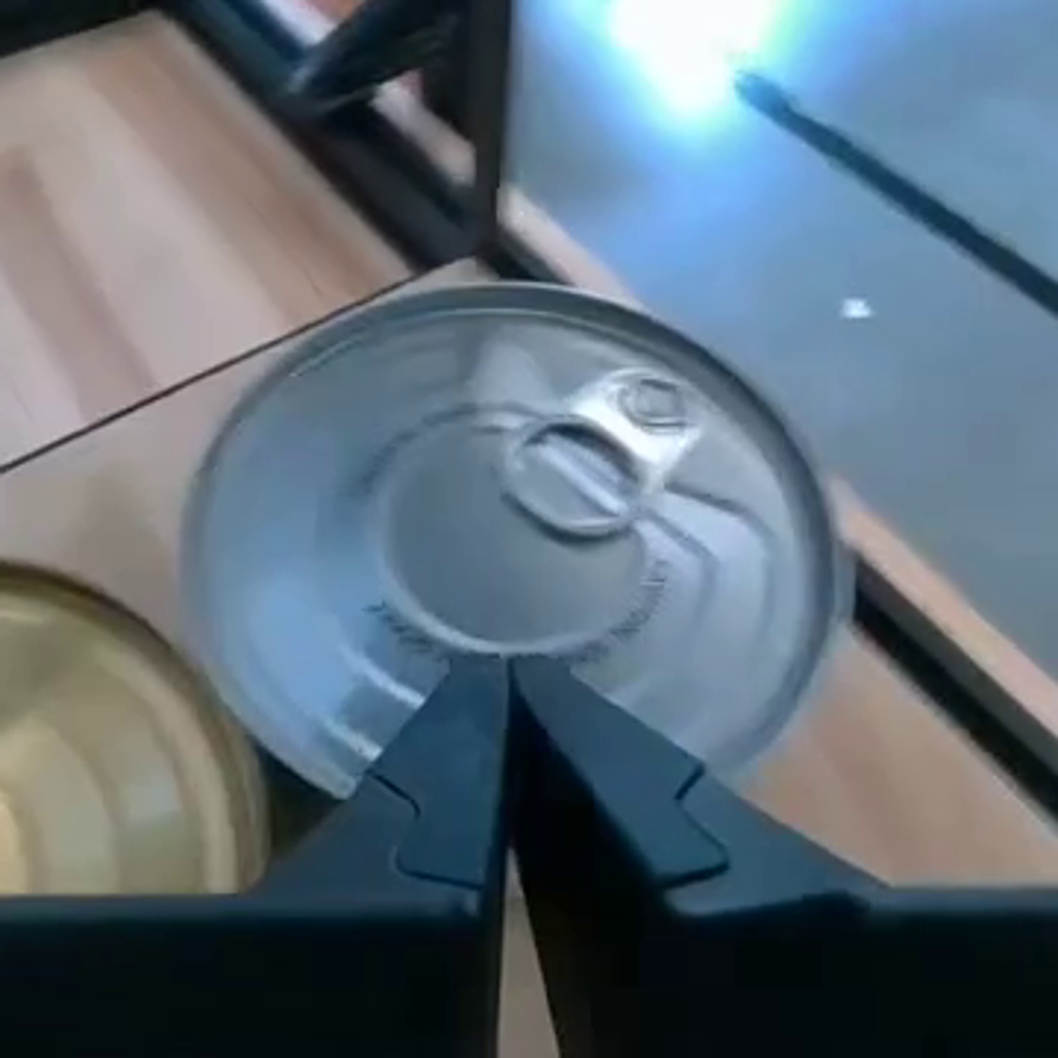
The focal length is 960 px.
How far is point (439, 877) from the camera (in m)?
0.060
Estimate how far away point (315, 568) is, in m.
0.127
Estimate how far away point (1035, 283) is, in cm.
140.6
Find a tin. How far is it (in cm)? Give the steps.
Location: (506, 483)
Opposite edges: (184, 552), (830, 517)
Apparent span = √((830 - 184)² + (552 - 517)²) = 647 px
Real span ≈ 8.9 cm
Distance = focal length · real span / apparent span = 960 · 8.9 / 647 = 13.2 cm
